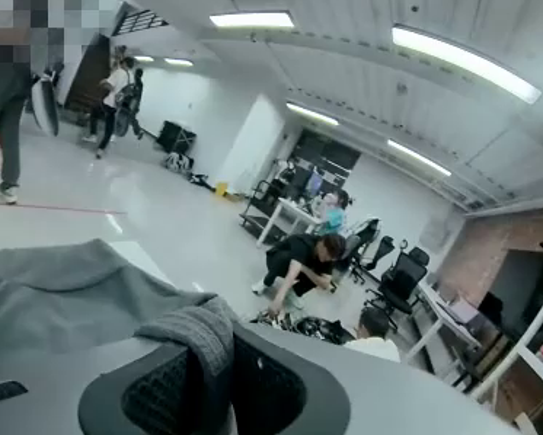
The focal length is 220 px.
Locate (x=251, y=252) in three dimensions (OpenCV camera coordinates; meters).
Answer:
(-0.252, 0.449, 2.802)

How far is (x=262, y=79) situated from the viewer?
4174 mm

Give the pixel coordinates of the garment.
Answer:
(198, 341)

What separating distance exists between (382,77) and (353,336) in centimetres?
317.7

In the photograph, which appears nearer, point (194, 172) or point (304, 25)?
point (304, 25)

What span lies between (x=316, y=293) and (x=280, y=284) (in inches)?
27.81

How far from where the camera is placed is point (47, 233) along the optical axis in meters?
1.010

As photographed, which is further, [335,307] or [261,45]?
[261,45]

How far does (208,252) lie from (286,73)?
149.63 inches

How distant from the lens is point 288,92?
4.694 m

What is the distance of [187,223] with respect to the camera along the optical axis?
99.05 inches

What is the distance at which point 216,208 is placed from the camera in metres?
3.696

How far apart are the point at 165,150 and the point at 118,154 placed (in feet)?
4.260

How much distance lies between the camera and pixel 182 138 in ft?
14.957

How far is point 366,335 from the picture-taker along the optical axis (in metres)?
1.177

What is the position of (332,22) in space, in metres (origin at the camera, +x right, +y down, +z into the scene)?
(0.818, -2.209, 2.071)

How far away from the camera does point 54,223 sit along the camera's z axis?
1.128 meters

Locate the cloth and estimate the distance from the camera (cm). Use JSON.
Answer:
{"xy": [58, 290], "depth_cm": 18.0}
